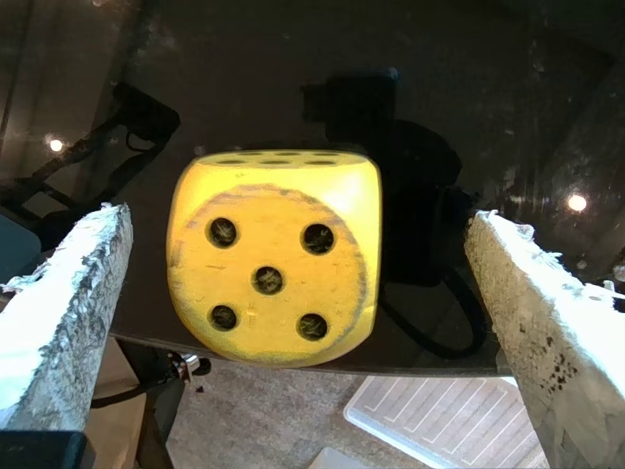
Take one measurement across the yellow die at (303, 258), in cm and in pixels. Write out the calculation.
Real size ~ 5.5 cm
Endpoints: (167, 258), (379, 258)
Apparent size = 379 - 167 = 212 px
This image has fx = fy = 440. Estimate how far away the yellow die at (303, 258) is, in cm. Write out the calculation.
Depth = focal length * real size / apparent size = 440 * 5.5 / 212 = 11.4 cm
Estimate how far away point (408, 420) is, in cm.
63.9
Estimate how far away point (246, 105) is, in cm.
15.1
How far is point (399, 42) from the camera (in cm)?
13.6
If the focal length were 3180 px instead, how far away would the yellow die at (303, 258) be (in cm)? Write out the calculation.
Depth = focal length * real size / apparent size = 3180 * 5.5 / 212 = 82.5 cm
